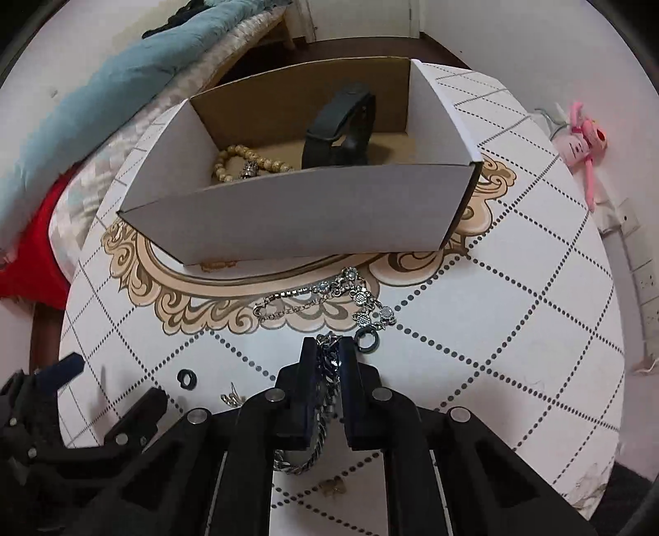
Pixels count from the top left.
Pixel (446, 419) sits 2.6 inches from the camera.
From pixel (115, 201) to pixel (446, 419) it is 14.7 inches.
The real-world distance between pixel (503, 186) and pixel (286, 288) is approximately 7.0 inches.
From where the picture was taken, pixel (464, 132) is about 3.3 inches away.
